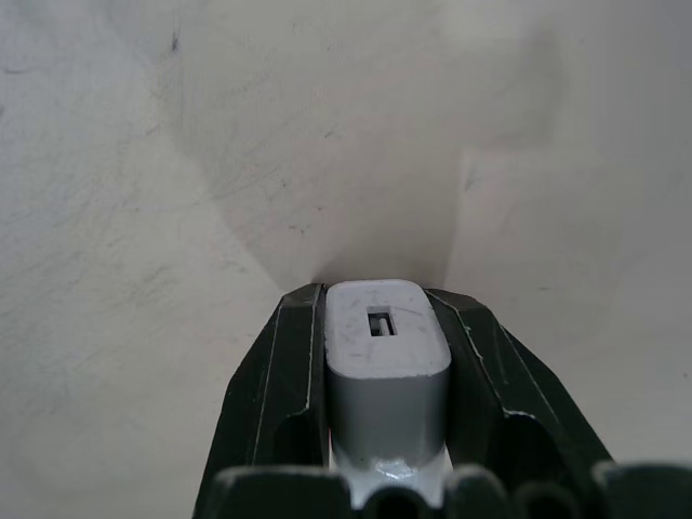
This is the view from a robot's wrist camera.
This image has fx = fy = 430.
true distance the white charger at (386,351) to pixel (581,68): 6.6 cm
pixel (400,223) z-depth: 9.5 cm
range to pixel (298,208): 9.4 cm
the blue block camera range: No blue block in view
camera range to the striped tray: Not in frame
